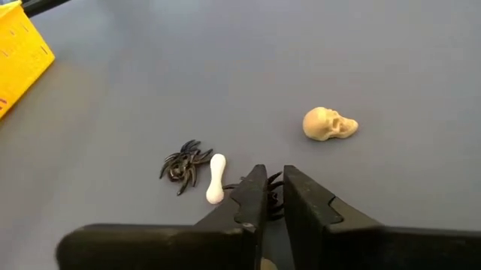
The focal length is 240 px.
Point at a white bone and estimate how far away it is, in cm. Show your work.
Location: (216, 178)
Endpoints: (214, 204), (217, 154)
Span in pixels = √((217 - 214)² + (204 - 154)²) = 50 px
Actual span ≈ 2.6 cm
Distance = focal length · actual span / span in pixels = 240 · 2.6 / 50 = 12.5 cm
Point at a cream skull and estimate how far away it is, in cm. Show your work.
Location: (329, 124)
Endpoints: (303, 123), (357, 123)
Span in pixels = 357 - 303 = 54 px
Actual span ≈ 2.5 cm
Distance = focal length · actual span / span in pixels = 240 · 2.5 / 54 = 11.1 cm
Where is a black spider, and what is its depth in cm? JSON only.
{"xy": [184, 163], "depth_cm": 13.4}
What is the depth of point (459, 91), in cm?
11.6
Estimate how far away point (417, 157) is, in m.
0.104
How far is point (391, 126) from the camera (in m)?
0.115
